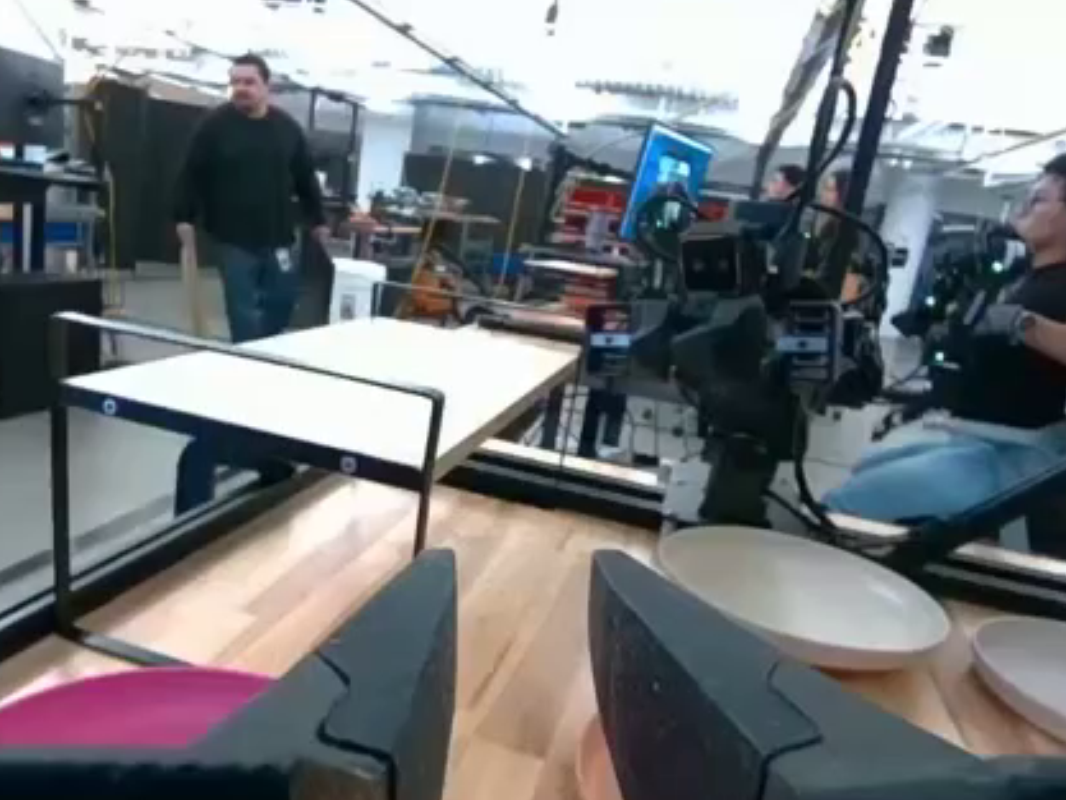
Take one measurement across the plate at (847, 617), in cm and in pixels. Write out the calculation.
True size ≈ 20.4 cm
Edge pixels: (665, 537), (928, 650)
Size in pixels = √((928 - 665)² + (650 - 537)²) = 286 px
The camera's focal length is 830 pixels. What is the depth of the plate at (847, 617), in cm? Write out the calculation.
Depth = focal length × true size / size in pixels = 830 × 20.4 / 286 = 59.2 cm
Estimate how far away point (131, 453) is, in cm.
313.7
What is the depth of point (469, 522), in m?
0.709
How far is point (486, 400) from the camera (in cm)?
50.1
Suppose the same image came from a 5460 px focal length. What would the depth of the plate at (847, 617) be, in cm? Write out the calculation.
Depth = focal length × true size / size in pixels = 5460 × 20.4 / 286 = 389.5 cm
